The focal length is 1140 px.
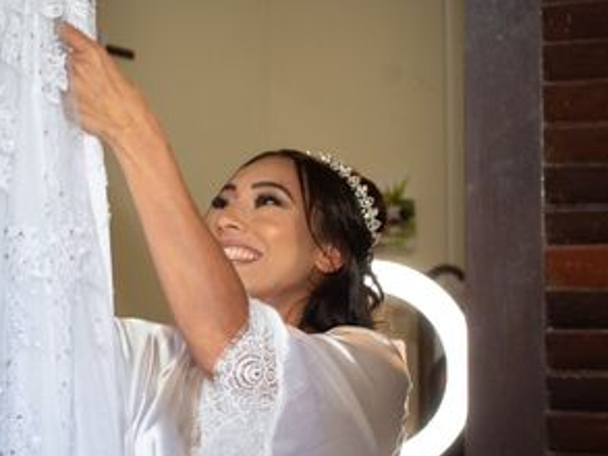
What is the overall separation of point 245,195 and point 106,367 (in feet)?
2.35

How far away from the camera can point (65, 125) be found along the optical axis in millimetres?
1368

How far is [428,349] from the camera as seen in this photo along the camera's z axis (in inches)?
144

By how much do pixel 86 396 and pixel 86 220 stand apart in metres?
0.21

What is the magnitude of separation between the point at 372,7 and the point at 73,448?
9.69 ft

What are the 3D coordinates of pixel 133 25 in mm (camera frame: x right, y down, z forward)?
(-549, -651, 3662)

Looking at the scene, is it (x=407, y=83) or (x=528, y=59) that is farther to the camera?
(x=407, y=83)

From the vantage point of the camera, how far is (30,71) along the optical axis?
1.35 meters

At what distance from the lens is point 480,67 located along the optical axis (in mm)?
1238

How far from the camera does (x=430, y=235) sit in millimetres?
3883

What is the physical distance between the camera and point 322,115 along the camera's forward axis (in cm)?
405

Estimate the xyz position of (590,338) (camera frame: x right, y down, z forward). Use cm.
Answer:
(29, 12, 120)

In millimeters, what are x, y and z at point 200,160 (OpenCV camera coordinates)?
(-344, -223, 3762)

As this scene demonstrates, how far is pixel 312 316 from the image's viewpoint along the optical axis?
6.84 feet

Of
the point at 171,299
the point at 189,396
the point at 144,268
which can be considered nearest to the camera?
the point at 171,299

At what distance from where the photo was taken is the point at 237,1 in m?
4.00

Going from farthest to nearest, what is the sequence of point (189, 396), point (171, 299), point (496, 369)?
point (189, 396)
point (171, 299)
point (496, 369)

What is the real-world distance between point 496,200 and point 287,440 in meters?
0.48

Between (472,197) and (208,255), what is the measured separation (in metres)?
0.36

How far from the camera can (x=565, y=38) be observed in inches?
48.6

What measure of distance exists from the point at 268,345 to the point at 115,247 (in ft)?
6.91

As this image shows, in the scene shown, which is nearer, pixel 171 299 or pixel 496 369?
pixel 496 369

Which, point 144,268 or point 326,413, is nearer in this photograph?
point 326,413
